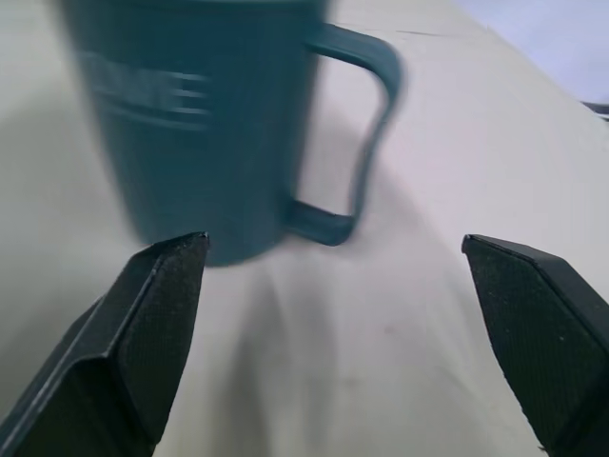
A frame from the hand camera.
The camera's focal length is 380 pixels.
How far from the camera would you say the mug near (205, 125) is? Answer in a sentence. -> The estimated depth of the mug near (205, 125) from the camera is 99 millimetres.
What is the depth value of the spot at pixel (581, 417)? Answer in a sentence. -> Seen from the camera, the spot at pixel (581, 417) lies at a depth of 61 millimetres.
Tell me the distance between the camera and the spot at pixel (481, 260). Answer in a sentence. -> From the viewpoint of this photo, the spot at pixel (481, 260) is 91 millimetres away.
